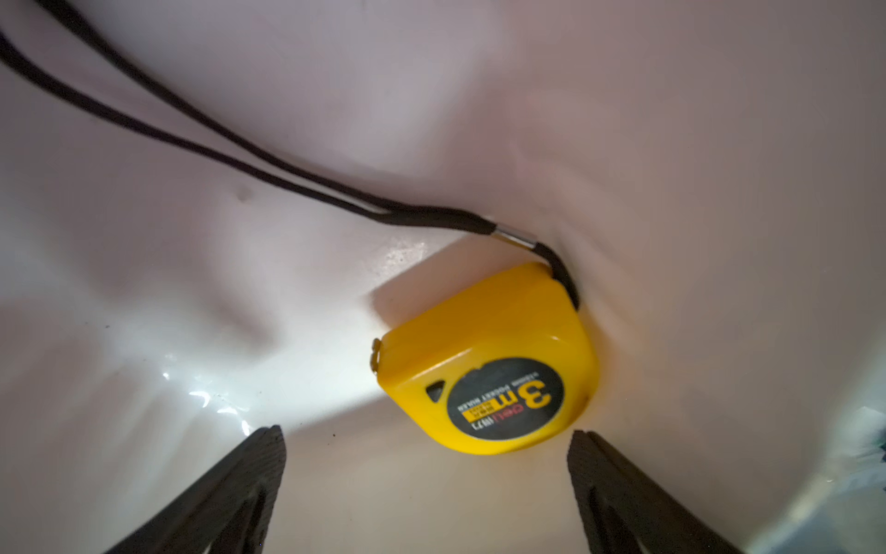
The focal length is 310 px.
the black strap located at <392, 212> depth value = 3.3 in.
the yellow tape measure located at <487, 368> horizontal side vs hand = Right.
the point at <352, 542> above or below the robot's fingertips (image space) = Below.
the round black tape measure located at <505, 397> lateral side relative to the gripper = Right.
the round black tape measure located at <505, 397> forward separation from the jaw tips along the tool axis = 0.4 in.
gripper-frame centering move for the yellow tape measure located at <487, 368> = 0.7 in right / 0.9 in up.
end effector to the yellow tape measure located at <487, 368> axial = 0.3 in.
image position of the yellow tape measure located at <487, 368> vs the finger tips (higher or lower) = Higher.
